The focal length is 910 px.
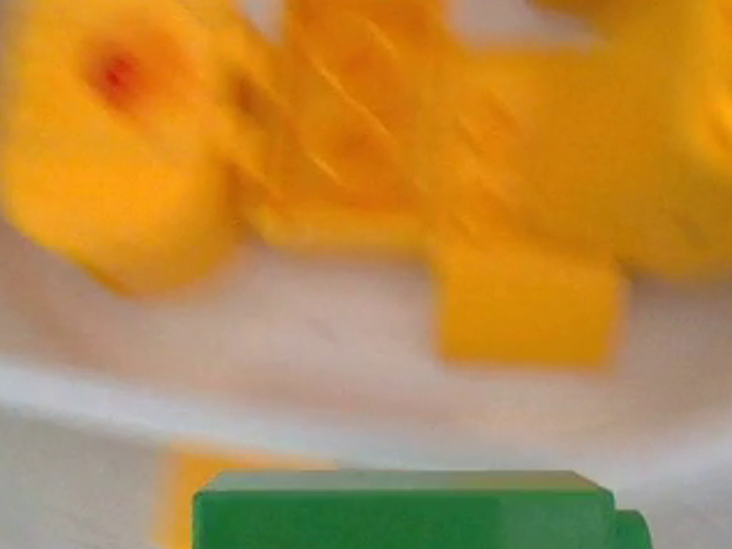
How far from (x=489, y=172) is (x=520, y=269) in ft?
0.059

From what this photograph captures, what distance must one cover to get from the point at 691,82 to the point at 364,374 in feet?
0.268

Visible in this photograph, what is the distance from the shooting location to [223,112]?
15.6cm

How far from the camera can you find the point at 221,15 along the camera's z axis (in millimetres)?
159

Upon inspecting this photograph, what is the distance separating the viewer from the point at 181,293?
7.08 inches

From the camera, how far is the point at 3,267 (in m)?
0.173

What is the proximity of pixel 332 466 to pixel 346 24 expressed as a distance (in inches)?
3.49

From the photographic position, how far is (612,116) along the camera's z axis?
139 mm

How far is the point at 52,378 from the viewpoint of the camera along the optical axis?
110 mm

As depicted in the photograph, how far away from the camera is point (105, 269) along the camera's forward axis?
0.540 feet

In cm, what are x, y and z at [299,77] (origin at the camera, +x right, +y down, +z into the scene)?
(-1.1, -3.4, 16.4)

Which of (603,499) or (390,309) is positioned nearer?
(603,499)

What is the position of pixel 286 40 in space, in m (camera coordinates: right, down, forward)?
(-0.014, -0.041, 0.165)

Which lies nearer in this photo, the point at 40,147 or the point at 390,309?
the point at 40,147

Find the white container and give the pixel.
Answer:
(367, 427)

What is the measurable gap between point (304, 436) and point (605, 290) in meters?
0.068

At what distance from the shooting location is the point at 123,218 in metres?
0.150
